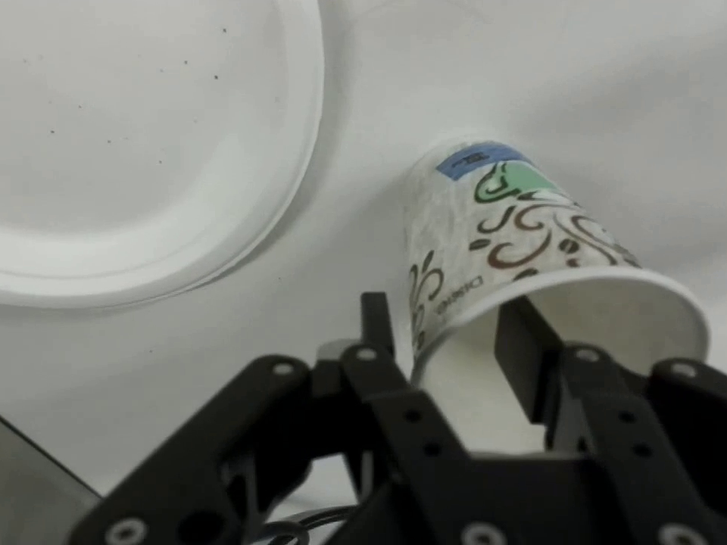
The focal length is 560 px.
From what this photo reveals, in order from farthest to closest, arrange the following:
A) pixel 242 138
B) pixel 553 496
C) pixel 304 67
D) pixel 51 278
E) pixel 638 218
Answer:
pixel 638 218
pixel 51 278
pixel 242 138
pixel 304 67
pixel 553 496

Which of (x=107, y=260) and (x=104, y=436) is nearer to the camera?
(x=107, y=260)

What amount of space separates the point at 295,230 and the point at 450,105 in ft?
0.292

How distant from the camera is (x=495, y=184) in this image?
0.190m

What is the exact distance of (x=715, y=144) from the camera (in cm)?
25.2

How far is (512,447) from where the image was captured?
191mm

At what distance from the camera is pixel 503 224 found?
0.549ft

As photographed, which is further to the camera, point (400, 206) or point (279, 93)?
point (400, 206)

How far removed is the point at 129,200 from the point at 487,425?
0.575 ft

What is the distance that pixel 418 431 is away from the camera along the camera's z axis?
0.093 metres

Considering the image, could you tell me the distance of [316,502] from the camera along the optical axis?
40.8 cm

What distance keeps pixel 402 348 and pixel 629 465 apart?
0.233 m

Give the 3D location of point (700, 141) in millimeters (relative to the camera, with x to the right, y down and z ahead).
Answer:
(148, -58, 251)

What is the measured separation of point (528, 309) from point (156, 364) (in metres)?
0.226

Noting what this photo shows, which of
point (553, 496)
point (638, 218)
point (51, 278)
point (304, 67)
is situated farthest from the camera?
point (638, 218)

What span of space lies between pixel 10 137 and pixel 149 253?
72 millimetres

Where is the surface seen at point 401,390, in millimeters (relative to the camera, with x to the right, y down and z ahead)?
(8, 24, 114)

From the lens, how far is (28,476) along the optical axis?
1.127 feet

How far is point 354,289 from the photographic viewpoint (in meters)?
0.286

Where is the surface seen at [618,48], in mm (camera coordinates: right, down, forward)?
(99, -88, 221)

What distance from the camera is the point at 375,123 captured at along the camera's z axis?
0.759 ft

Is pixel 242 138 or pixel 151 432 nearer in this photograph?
pixel 242 138

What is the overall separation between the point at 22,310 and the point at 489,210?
0.238 metres
